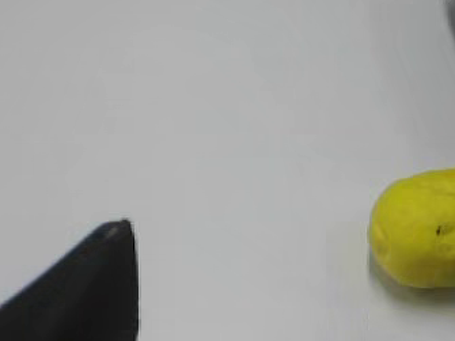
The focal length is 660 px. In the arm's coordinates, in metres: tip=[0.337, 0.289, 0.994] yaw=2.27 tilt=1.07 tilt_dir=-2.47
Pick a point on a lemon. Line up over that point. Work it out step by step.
Lemon: pixel (420, 215)
Going straight down, the gripper lands: below the picture
Gap right in the picture ≈ 0.078 m
Gap up in the picture ≈ 0.129 m
Picture right, in the arm's axes = (cos(yaw), sin(yaw)) = (cos(2.27), sin(2.27)) = (-0.644, 0.765)
Picture up, in the arm's axes = (-sin(yaw), cos(yaw)) = (-0.765, -0.644)
Move = gap right * picture right + gap up * picture up = 0.078 * (-0.644, 0.765) + 0.129 * (-0.765, -0.644) = (-0.149, -0.023) m
New position = tip + move = (0.337, 0.289) + (-0.149, -0.023) = (0.188, 0.266) m
Length of the move = sqrt((-0.149)^2 + (-0.023)^2) = 0.151 m
Lined up already (within 0.02 m)? 0.151 >= 0.02, so no
